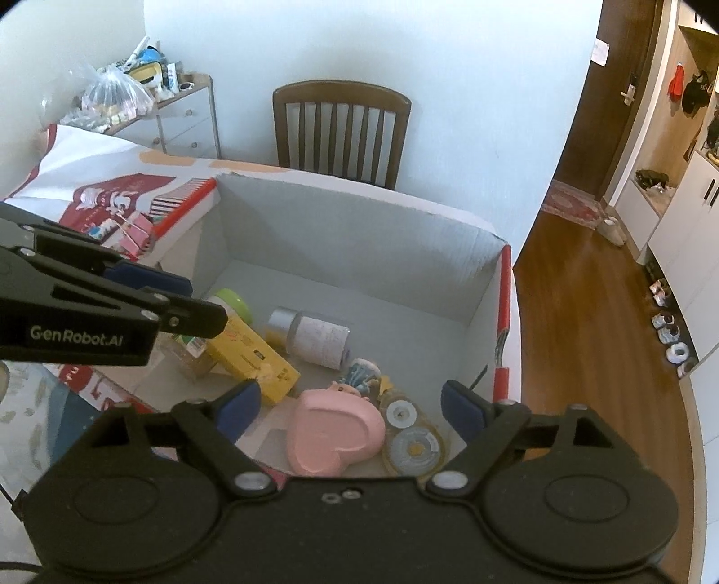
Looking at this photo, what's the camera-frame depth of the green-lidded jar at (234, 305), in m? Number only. 0.280
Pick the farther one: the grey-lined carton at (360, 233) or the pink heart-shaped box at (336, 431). grey-lined carton
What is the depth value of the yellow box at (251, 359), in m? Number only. 0.247
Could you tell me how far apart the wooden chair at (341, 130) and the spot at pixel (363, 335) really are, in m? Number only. 0.971
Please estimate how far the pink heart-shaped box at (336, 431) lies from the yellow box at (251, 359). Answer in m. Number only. 0.088
